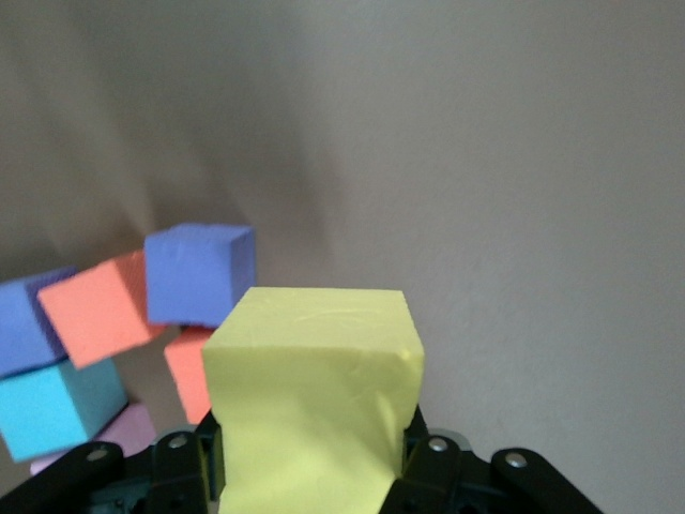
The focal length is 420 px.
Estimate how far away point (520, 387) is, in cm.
33.8
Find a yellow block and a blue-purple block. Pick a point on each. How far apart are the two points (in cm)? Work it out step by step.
Yellow block: at (315, 369), depth: about 12.2 cm
Blue-purple block: at (198, 265), depth: about 27.0 cm
Gap in the image plane: about 9.2 cm
Depth gap = 27.0 - 12.2 = 14.8 cm
Straight-line distance = sqrt(gap in the image plane^2 + depth gap^2) = sqrt(9.2^2 + 14.8^2) = 17.4 cm
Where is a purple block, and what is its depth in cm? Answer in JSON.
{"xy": [132, 431], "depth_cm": 33.5}
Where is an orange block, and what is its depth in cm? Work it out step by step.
Position in the image: (96, 310)
Edges: (55, 329), (145, 294)
Span in the image = sqrt((145 - 55)^2 + (329 - 294)^2) = 97 px
True span: about 6.5 cm
Distance = focal length * true span / span in the image = 420 * 6.5 / 97 = 28.1 cm
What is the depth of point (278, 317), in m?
0.142
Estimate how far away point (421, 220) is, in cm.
31.5
